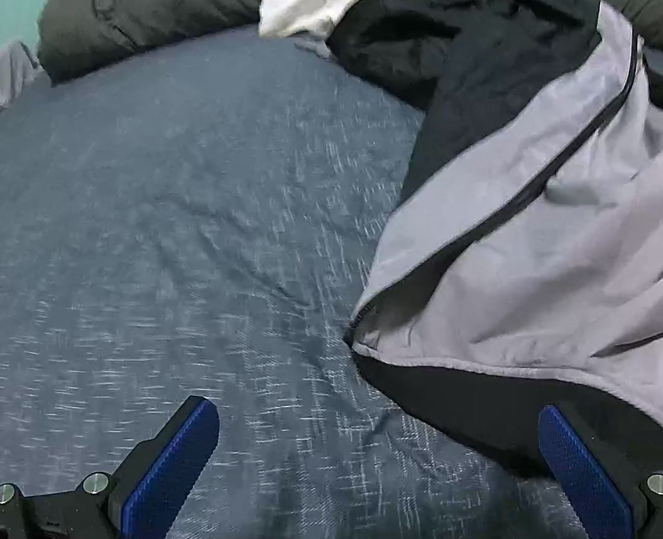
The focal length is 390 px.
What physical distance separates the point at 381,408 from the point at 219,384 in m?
0.092

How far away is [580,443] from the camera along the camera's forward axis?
0.241ft

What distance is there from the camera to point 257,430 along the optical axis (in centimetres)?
19.3

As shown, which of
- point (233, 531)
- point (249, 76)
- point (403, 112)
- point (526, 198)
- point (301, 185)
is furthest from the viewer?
point (249, 76)

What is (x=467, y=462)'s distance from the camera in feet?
0.549

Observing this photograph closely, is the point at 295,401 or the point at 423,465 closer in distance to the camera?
the point at 423,465

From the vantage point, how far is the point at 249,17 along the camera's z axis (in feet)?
2.142

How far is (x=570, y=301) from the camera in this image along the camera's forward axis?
167 millimetres

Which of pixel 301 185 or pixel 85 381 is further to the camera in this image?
pixel 301 185

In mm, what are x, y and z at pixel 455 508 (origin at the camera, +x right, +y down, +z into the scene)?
(55, 113, 152)

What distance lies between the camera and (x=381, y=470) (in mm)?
172

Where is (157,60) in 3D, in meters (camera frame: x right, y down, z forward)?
(-0.340, -0.394, 0.613)

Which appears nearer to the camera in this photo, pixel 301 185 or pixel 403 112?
pixel 301 185

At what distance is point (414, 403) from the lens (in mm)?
190

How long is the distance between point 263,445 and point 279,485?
24mm

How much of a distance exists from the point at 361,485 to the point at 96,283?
0.243m

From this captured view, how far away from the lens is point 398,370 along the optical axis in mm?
197

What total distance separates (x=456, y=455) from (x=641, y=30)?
3.791ft

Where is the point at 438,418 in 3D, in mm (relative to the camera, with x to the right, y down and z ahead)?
(53, 75, 182)

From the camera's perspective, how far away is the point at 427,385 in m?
0.189

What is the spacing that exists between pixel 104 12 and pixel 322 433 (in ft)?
2.887

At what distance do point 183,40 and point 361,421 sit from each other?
80.0 centimetres

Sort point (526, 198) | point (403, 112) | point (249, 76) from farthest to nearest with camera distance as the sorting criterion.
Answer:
point (249, 76) → point (403, 112) → point (526, 198)
